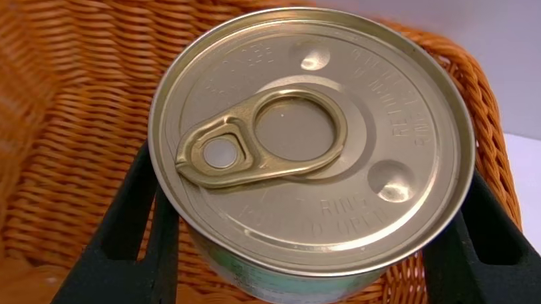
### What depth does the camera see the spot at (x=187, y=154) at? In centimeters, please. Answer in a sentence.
The distance between the lens and the spot at (x=187, y=154) is 9.4 centimeters.

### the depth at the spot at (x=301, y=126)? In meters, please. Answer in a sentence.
The camera sees the spot at (x=301, y=126) at a depth of 0.099 meters.

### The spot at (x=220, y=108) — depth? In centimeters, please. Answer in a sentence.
In this image, the depth of the spot at (x=220, y=108) is roughly 10.1 centimeters.

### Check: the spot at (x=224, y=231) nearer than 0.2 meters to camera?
yes

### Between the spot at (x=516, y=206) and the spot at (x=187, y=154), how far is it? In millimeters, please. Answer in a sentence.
The spot at (x=187, y=154) and the spot at (x=516, y=206) sit about 188 millimeters from each other.

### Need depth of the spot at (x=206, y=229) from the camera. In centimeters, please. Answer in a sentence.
The range from the camera to the spot at (x=206, y=229) is 8.7 centimeters.

